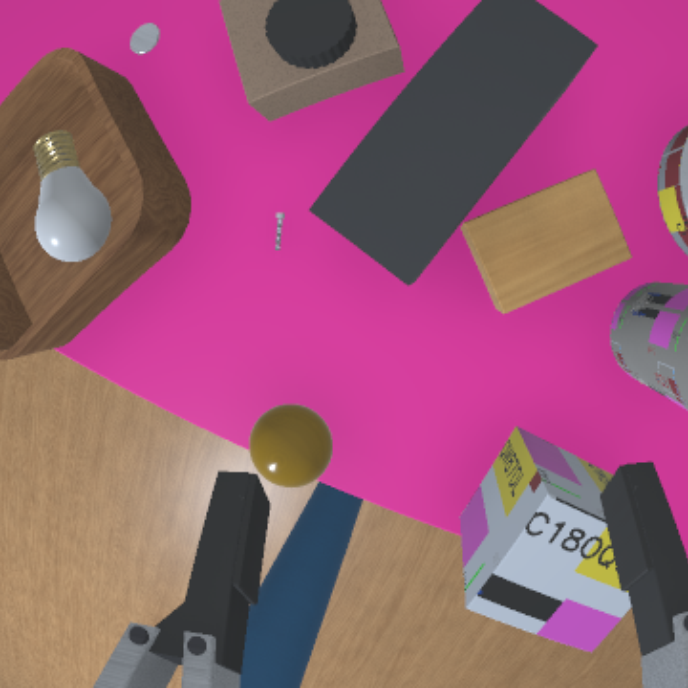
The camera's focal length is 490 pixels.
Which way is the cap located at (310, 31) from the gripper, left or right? left
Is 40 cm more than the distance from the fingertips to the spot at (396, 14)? Yes.
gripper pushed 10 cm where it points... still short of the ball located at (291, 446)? No.
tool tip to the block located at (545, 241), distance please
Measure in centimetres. 12.6
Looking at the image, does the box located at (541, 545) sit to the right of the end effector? Yes.
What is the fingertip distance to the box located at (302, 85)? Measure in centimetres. 18.8
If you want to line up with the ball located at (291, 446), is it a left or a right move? left
